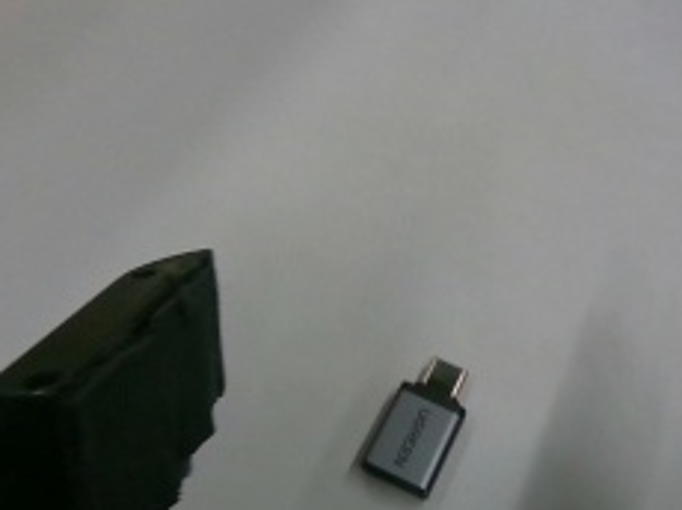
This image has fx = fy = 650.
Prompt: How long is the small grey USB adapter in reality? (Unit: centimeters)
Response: The length of the small grey USB adapter is about 2.6 centimetres.

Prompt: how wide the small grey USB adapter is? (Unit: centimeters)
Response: The small grey USB adapter measures 1.3 centimetres across.

